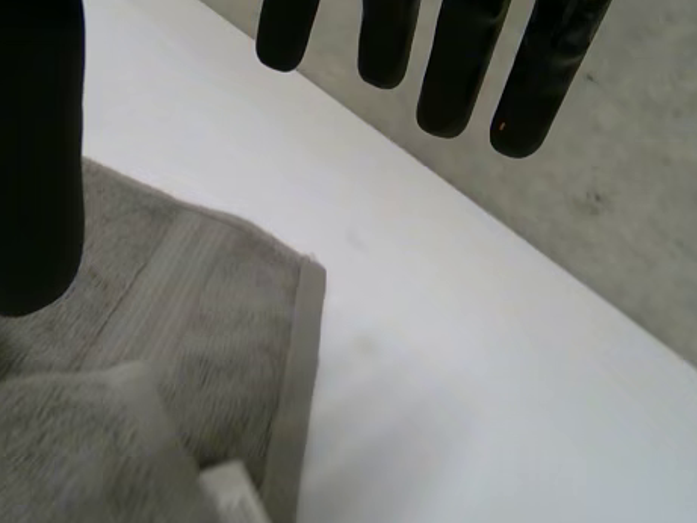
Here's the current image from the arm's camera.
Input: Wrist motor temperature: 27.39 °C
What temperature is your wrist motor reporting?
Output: 27.39 °C
Input: Would you say the small white label @ (x=244, y=519) lies more than 13 cm from where the camera is?
Output: Yes
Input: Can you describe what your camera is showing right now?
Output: A folded grey towel with a white tag lies on a white surface above a speckled grey floor, with black gripper fingers at the top and left edges.
Input: please estimate depth for the point at (x=241, y=24)
Use a full sentence.
Output: From the lens, the point at (x=241, y=24) is about 81 cm away.
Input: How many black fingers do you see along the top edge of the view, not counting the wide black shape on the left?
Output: There are four black fingers along the top edge.
Input: What is the distance between the camera and the point at (x=591, y=204)? Use a full sentence.
Output: Measured from the camera, the point at (x=591, y=204) is 62 cm away.
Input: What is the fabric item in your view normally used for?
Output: Drying things off
